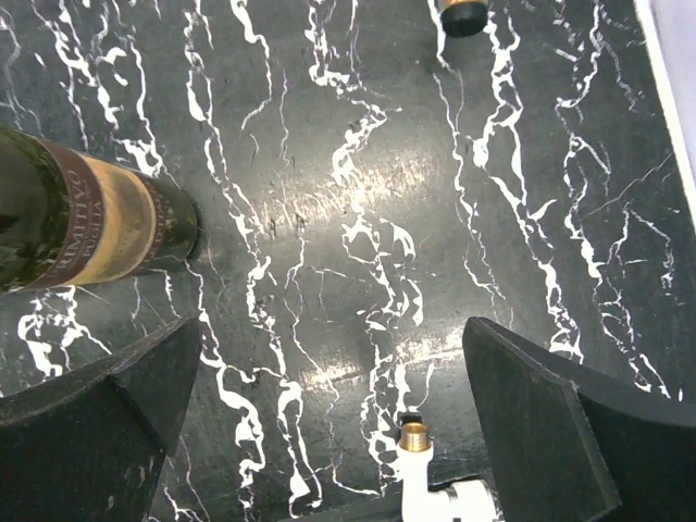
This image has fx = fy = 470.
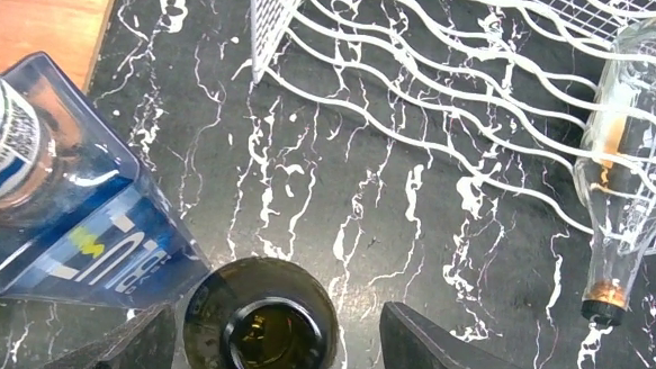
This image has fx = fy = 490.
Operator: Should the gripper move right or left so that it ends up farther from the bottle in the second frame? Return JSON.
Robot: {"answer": "right"}
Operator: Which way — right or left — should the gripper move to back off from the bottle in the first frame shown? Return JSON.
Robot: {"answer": "right"}
